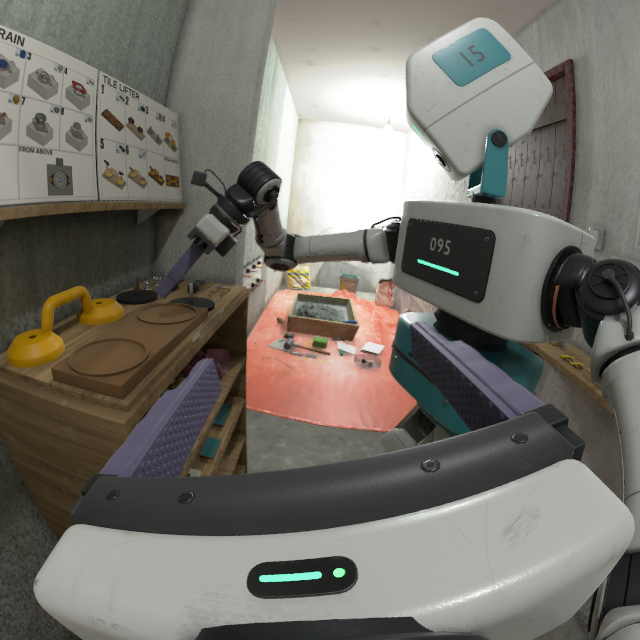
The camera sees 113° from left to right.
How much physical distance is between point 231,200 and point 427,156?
3378 millimetres

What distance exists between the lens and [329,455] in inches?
57.63

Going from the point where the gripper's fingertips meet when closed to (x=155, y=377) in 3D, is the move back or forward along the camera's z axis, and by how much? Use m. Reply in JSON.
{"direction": "forward", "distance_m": 0.222}

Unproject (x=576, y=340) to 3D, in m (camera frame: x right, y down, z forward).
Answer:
(1.015, 0.081, 1.005)

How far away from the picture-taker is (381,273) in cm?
478.8

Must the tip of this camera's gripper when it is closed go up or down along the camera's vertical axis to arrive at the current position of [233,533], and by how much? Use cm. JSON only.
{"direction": "down", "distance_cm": 2.0}

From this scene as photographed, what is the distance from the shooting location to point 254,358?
236.4 cm

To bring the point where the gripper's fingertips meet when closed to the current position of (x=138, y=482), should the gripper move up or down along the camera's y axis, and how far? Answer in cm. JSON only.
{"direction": "down", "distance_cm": 2.0}

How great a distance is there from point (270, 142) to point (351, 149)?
2079mm

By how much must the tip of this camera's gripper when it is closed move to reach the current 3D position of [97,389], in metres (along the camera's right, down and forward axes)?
(-0.289, 0.067, 0.145)

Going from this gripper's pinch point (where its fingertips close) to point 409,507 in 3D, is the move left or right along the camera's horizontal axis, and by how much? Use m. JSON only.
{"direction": "right", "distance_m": 0.022}

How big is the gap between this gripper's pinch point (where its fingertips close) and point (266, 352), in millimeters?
2331

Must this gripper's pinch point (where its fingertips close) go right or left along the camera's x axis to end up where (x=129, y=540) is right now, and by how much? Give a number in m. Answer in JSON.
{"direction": "left", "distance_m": 0.037}

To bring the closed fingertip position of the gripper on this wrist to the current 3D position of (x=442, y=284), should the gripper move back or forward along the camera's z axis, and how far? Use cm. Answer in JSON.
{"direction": "forward", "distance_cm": 24.1}

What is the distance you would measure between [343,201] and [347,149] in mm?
783

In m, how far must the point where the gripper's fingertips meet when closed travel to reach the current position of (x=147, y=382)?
0.315

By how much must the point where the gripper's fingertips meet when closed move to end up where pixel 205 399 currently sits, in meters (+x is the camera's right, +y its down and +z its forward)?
(-0.062, 0.022, -0.029)

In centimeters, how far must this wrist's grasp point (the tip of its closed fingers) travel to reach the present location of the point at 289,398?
176.9

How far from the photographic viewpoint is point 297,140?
13.744 ft

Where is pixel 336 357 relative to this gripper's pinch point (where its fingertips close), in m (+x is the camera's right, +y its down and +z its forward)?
(0.134, 0.271, 2.338)
